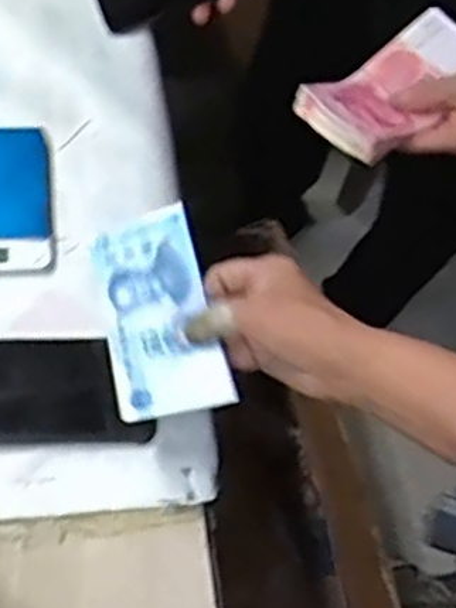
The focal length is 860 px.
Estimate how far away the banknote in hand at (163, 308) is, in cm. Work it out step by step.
Opposite edges: (127, 224), (181, 415)
True size ≈ 12.9 cm
Apparent size = √((181 - 127)² + (415 - 224)²) = 198 px
Distance = focal length × true size / apparent size = 860 × 12.9 / 198 = 56.0 cm
